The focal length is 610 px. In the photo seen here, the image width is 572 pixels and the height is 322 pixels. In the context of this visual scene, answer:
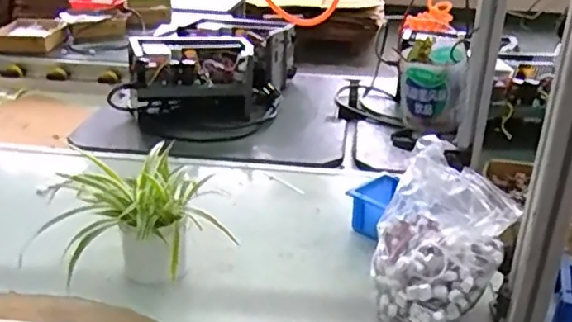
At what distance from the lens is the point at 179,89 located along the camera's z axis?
137.6 cm

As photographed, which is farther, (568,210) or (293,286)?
(293,286)

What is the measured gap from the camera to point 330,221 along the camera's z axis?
1.036 metres

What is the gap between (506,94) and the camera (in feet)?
4.217

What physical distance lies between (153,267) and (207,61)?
658mm

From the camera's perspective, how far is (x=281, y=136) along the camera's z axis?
1.349m

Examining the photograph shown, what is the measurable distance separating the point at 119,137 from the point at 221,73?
0.275m

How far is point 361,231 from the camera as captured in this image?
3.199 ft

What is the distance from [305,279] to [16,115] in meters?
1.106

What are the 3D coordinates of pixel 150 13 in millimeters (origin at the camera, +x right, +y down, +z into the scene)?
(-494, -539, 2223)

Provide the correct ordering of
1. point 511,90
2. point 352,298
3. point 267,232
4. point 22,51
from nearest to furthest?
point 352,298 < point 267,232 < point 511,90 < point 22,51

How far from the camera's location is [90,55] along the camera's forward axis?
6.395ft

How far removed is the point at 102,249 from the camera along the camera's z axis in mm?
915

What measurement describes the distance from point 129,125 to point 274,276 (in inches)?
25.81

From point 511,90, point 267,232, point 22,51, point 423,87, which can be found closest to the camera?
point 423,87

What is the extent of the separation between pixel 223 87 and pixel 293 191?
1.354 feet

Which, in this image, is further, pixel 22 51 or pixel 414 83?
pixel 22 51

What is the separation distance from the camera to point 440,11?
65.89 inches

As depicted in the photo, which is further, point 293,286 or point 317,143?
point 317,143

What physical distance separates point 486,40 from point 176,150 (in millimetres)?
622

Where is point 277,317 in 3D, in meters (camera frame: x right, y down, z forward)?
(-0.011, 0.207, 0.803)

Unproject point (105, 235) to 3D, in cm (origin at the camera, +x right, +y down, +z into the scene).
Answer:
(-27.7, 11.5, 93.4)

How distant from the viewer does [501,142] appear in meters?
1.288
